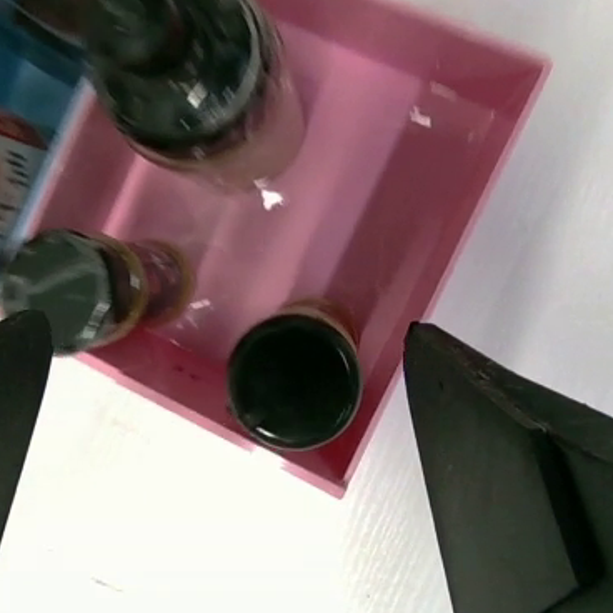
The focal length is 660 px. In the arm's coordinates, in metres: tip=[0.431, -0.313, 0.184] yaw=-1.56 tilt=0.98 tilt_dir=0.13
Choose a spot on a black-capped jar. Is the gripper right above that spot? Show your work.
Black-capped jar: pixel (100, 285)
Going straight down, the gripper lands at: (257, 327)
Error right in the image ~ -0.049 m
Error up in the image ~ 0.013 m
Image right, in the arm's axes = (cos(yaw), sin(yaw)) = (cos(-1.56), sin(-1.56)) = (0.011, -1.000)
Image up, in the arm's axes = (-sin(yaw), cos(yaw)) = (1.000, 0.011)
Move = error right * image right + error up * image up = -0.049 * (0.011, -1.000) + 0.013 * (1.000, 0.011) = (0.012, 0.049) m
Goal = tip + move = (0.431, -0.313) + (0.012, 0.049) = (0.443, -0.264) m
Length of the move = sqrt(0.012**2 + 0.049**2) = 0.050 m
Lined up (within 0.02 m)? 0.050 >= 0.02, so no
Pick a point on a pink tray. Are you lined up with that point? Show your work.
Pink tray: pixel (413, 100)
Going straight down, the gripper lands at: (257, 327)
Error right in the image ~ 0.055 m
Error up in the image ~ 0.099 m
Image right, in the arm's axes = (cos(yaw), sin(yaw)) = (cos(-1.56), sin(-1.56)) = (0.011, -1.000)
Image up, in the arm's axes = (-sin(yaw), cos(yaw)) = (1.000, 0.011)
Move = error right * image right + error up * image up = 0.055 * (0.011, -1.000) + 0.099 * (1.000, 0.011) = (0.100, -0.054) m
Goal = tip + move = (0.431, -0.313) + (0.100, -0.054) = (0.531, -0.367) m
Length of the move = sqrt(0.100**2 + (-0.054)**2) = 0.114 m
Lined up (within 0.02 m)? 0.114 >= 0.02, so no
